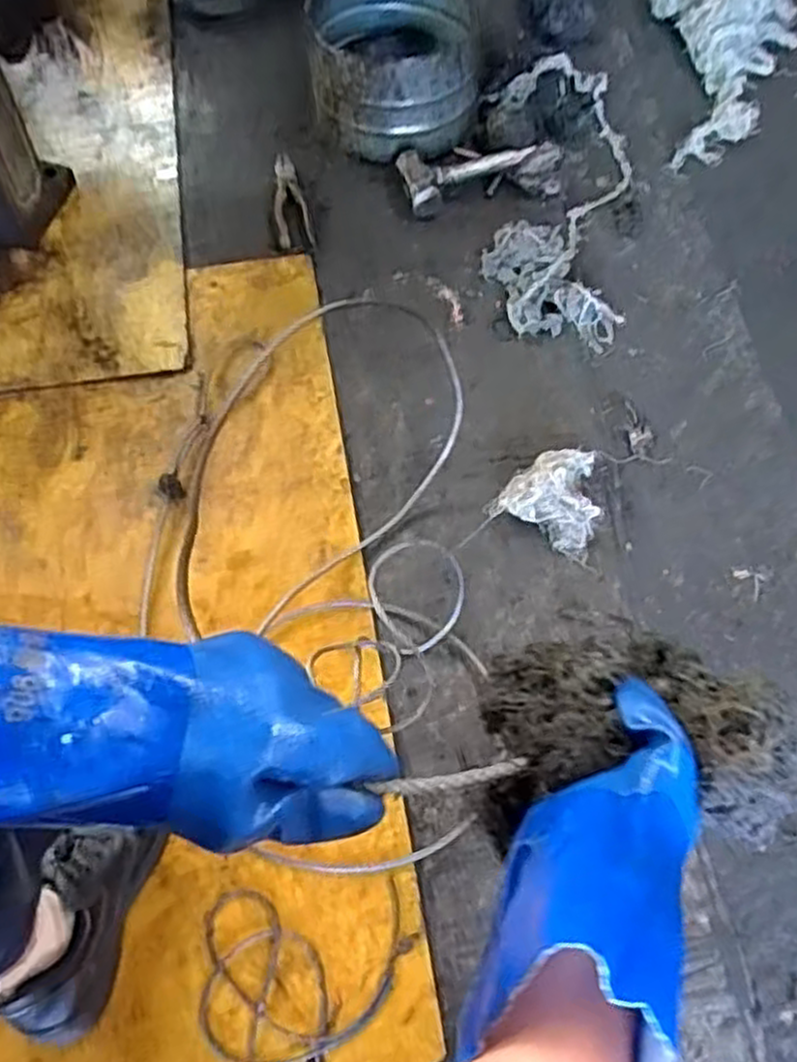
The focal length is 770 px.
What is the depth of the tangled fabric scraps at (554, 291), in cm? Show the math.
Edges: (510, 223), (598, 355)
Real size: about 22.7 cm
Apparent size = sqrt((598 - 510)^2 + (355 - 223)^2) = 159 px
Distance = focal length * real size / apparent size = 770 * 22.7 / 159 = 109.9 cm
